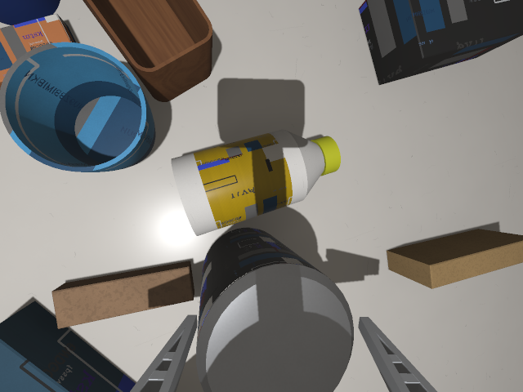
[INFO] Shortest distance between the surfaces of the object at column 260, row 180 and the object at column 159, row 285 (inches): 1.1 inches
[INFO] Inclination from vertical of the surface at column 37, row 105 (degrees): 6 degrees
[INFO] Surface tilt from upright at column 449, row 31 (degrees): 90 degrees
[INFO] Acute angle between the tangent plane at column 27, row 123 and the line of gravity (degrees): 4 degrees
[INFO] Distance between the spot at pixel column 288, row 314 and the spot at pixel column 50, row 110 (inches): 7.5 inches
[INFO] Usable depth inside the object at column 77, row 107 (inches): 2.1 inches
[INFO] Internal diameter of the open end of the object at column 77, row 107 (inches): 2.6 inches
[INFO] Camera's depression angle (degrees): 77 degrees
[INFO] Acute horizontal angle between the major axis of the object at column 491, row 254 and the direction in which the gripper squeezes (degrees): 9 degrees
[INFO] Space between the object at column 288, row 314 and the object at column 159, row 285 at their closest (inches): 0.3 inches
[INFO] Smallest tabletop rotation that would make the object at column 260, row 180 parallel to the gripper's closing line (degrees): 18 degrees
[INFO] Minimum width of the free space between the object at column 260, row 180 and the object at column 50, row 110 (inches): 0.7 inches
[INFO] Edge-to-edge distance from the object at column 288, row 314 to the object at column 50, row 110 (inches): 3.2 inches
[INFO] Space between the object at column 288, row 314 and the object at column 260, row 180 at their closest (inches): 0.4 inches
